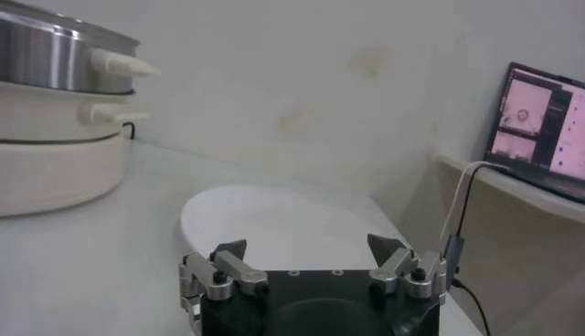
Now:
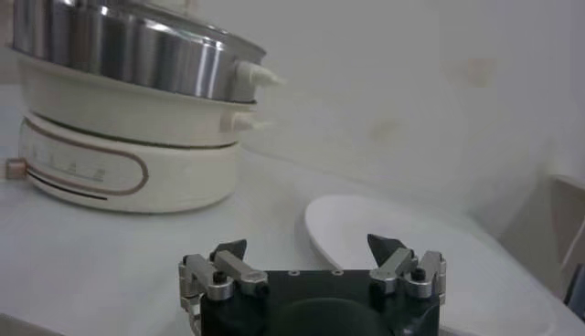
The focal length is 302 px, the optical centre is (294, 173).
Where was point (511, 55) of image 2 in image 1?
[398, 49]
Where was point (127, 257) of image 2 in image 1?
out of view
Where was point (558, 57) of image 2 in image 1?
[435, 53]
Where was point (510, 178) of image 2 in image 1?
[405, 162]
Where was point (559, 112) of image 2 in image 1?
[440, 102]
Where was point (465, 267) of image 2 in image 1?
[347, 244]
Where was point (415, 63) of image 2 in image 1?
[314, 56]
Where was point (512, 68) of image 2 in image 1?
[400, 61]
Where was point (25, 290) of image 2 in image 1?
out of view
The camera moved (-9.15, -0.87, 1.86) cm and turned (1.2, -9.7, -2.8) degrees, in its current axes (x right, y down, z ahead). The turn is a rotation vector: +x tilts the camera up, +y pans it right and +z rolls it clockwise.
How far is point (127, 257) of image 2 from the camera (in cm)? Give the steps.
In image 1: out of view, so can't triangulate
Estimated depth: about 28.9 cm
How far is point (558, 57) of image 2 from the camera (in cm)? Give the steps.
In image 1: (435, 53)
Lens distortion: small
With the camera's turn undone = (435, 53) rotated by (-1.2, 9.7, 2.8) degrees = (508, 57)
Disparity in x = 508 - 558 = -50 px
Pixels from centre = 508 - 294 = 214 px
Depth = (focal length * move right - pixels from centre * move ahead) / disparity = (302 * (-9.15) - 214 * 1.86) / (-50) = (-2763.3 - 398.04) / (-50) = -3161.34 / (-50) = 63.2 cm
